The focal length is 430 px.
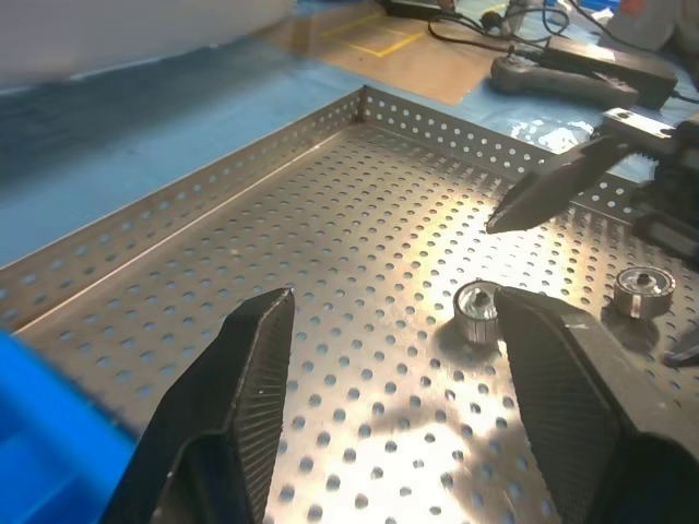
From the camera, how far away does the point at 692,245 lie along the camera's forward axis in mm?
188

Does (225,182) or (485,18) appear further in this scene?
(485,18)

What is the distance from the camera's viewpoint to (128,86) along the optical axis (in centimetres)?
46.5

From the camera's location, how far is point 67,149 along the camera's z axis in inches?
14.17

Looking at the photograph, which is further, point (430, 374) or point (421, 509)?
point (430, 374)

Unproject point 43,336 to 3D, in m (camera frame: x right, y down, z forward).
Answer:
(-0.164, 0.038, 0.225)

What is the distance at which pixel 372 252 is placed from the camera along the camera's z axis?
312 millimetres

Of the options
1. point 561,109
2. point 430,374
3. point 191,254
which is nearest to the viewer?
point 430,374

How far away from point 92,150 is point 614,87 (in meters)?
0.666

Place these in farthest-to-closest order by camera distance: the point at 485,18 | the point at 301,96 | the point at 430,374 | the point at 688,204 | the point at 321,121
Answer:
the point at 485,18 → the point at 301,96 → the point at 321,121 → the point at 430,374 → the point at 688,204

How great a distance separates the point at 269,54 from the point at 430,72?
0.793ft

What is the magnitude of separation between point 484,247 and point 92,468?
28.7cm

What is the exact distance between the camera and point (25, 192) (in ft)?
1.016

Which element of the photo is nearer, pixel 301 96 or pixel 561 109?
pixel 301 96

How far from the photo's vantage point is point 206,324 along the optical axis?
0.805ft

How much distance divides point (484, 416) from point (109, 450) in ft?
0.571

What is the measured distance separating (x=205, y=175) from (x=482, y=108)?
1.340 feet

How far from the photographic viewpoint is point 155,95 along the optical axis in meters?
0.456

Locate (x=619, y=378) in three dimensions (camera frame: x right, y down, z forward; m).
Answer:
(0.041, 0.017, 0.065)

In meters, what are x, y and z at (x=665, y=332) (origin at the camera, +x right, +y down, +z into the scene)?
(0.216, 0.046, 0.289)

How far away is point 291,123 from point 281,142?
0.019 metres

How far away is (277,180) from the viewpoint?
366 mm

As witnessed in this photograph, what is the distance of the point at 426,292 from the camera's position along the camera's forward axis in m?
0.290
